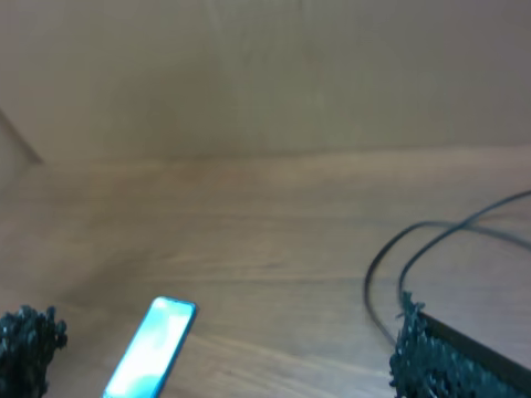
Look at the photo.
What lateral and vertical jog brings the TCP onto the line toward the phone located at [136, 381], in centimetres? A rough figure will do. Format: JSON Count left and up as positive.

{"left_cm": 12, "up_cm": -33}

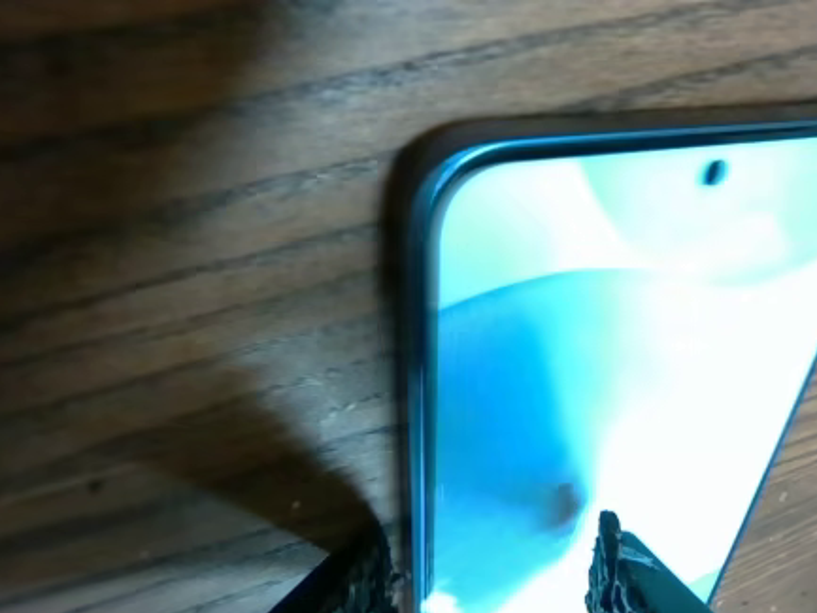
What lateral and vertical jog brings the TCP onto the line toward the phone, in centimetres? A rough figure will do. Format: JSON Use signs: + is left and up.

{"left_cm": -2, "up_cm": 5}

